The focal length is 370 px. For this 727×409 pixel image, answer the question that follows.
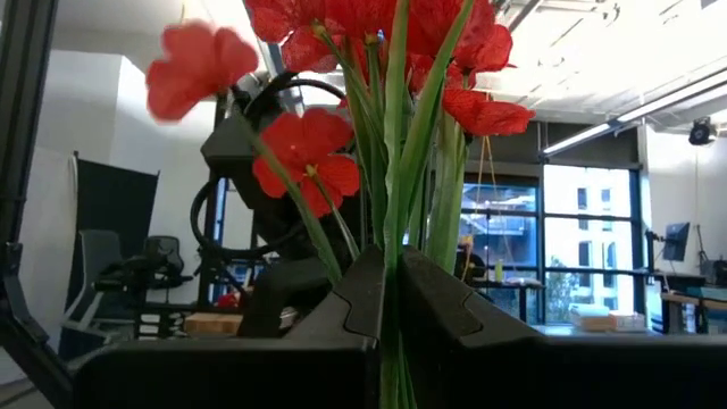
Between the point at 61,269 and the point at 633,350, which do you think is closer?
the point at 633,350

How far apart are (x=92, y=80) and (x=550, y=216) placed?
16.490ft

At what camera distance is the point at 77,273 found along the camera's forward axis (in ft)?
8.95

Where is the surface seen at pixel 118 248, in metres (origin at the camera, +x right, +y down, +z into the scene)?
(-1.956, 0.392, 2.930)

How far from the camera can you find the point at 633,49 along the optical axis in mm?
3051

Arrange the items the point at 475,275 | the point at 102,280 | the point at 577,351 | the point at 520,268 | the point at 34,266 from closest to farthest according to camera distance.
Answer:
1. the point at 577,351
2. the point at 102,280
3. the point at 34,266
4. the point at 475,275
5. the point at 520,268

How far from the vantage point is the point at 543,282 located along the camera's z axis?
432.0 centimetres

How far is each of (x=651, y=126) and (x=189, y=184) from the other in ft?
17.84

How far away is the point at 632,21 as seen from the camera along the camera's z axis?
2784mm

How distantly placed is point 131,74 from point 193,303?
289.8cm

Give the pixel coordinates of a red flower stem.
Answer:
(391,135)

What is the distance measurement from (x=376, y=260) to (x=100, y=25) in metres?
4.38

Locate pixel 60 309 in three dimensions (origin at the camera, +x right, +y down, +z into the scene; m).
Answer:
(-2.171, 0.796, 2.618)

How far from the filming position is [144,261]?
4.866 ft

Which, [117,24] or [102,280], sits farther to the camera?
[117,24]

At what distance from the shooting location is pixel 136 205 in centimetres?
323.0

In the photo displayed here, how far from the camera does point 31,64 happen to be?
398mm

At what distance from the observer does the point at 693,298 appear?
2.70 m
